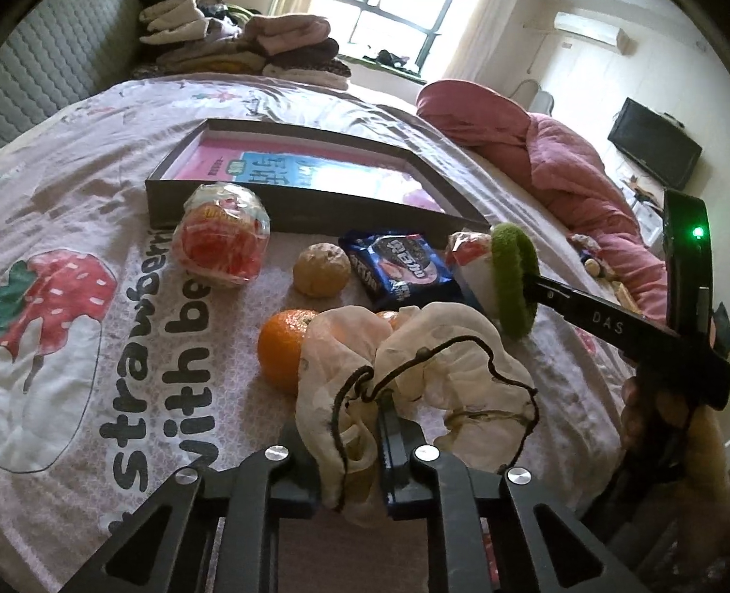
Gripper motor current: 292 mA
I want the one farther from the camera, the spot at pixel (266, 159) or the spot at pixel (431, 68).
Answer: spot at pixel (431, 68)
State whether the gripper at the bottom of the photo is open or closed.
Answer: It is partly open, with cream fabric between its jaws.
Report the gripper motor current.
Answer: 292 mA
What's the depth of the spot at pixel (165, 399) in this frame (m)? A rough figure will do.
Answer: 0.10
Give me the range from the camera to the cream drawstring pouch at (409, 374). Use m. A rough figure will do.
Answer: 0.11
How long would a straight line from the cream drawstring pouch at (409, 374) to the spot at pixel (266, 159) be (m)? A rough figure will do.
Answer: 0.31
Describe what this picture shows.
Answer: A black gripper holds sheer cream fabric with a dark cord over a strawberry-print bedsheet, near an orange, wrapped items and a shallow box, while a second black device at the right reaches toward a fuzzy green object.
